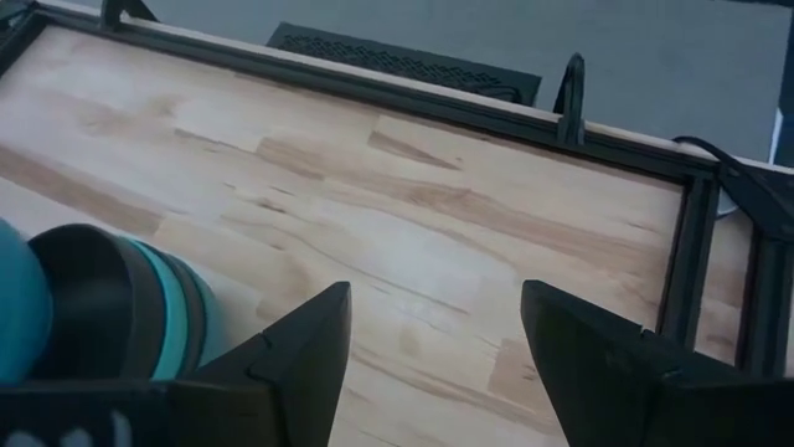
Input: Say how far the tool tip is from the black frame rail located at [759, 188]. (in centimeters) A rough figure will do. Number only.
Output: 35
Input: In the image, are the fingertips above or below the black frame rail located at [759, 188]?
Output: below
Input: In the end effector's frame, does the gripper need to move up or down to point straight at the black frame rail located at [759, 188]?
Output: down
